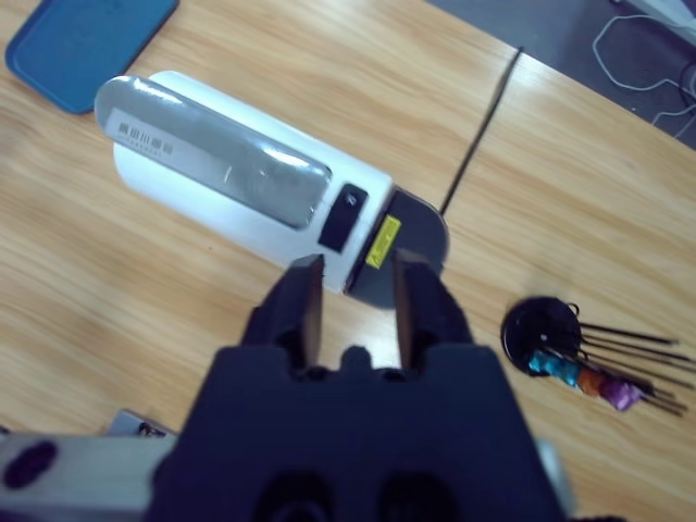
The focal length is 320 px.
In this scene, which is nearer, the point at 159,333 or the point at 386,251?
the point at 386,251

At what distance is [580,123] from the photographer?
18.07 inches

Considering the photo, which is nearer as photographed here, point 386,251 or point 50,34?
point 386,251

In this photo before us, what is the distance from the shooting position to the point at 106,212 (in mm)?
432

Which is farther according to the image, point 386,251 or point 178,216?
point 178,216

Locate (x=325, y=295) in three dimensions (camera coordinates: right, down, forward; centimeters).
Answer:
(-4.3, 2.8, 44.2)

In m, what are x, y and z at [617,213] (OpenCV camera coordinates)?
(0.374, -0.088, 0.460)

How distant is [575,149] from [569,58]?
1.17 metres

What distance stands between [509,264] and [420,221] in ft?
0.78

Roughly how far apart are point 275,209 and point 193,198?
0.07 m

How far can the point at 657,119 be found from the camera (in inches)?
49.73

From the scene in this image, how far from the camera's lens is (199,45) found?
441mm

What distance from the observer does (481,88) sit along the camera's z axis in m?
0.46

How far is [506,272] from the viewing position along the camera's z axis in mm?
453

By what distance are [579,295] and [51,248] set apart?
2.394 ft

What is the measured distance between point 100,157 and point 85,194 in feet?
0.18

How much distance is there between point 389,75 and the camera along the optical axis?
451 mm

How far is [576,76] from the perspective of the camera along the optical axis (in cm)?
125.3

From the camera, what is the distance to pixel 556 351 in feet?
1.26

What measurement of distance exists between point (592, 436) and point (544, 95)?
49.3cm

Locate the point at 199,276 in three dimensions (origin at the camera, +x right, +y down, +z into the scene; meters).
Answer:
(-0.212, 0.002, 0.436)
